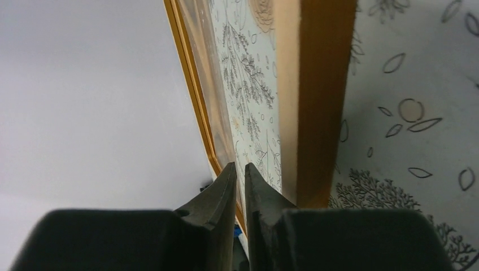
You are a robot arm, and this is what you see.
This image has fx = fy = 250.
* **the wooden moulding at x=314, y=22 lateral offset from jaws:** right: 2.3 cm
